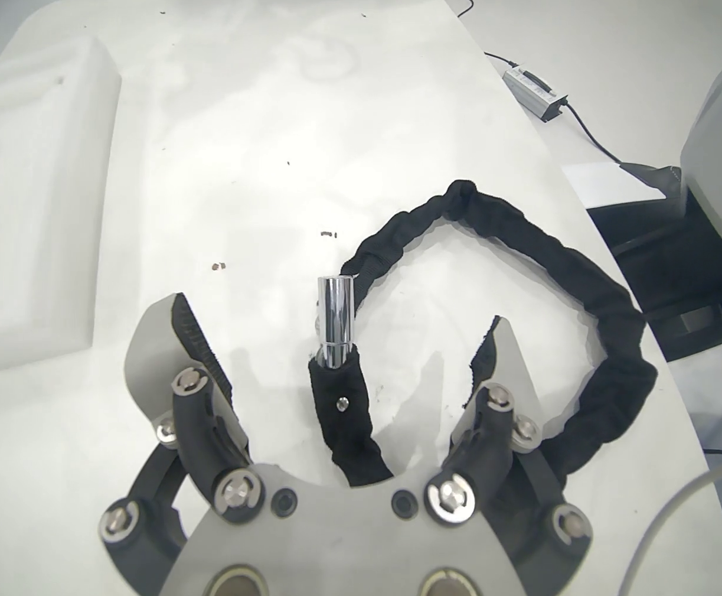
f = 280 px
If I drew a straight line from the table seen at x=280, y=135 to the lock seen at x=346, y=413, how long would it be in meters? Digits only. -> 0.232
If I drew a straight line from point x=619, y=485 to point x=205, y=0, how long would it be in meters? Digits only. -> 0.629
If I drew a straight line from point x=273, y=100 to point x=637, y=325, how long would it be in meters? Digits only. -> 0.331
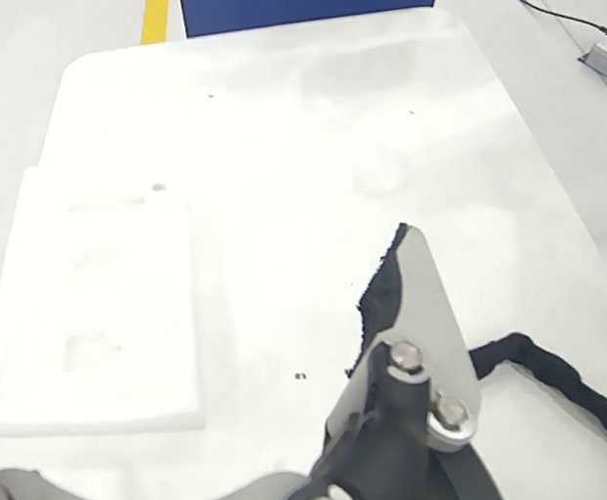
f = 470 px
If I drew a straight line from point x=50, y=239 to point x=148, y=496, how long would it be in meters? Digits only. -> 0.268
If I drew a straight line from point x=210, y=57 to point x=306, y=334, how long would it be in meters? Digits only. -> 0.445
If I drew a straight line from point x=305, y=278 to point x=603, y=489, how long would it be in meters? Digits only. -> 0.270
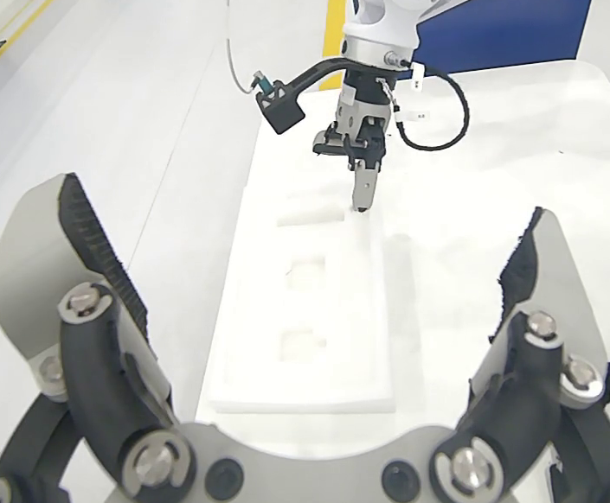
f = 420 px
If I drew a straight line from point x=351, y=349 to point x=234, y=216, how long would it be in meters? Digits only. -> 1.053
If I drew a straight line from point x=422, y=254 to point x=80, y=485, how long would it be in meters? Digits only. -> 1.047
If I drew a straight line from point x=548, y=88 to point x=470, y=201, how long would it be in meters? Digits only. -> 0.274
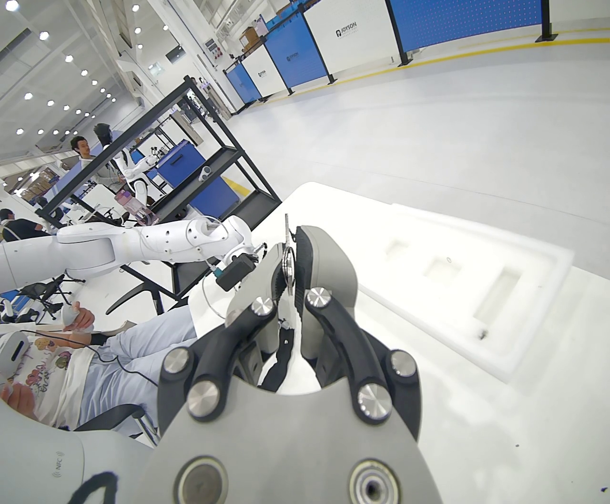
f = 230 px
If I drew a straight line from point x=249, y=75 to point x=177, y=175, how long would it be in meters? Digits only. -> 4.123
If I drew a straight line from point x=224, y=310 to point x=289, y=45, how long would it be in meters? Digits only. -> 4.298
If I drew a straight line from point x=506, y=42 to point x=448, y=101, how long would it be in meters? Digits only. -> 0.929
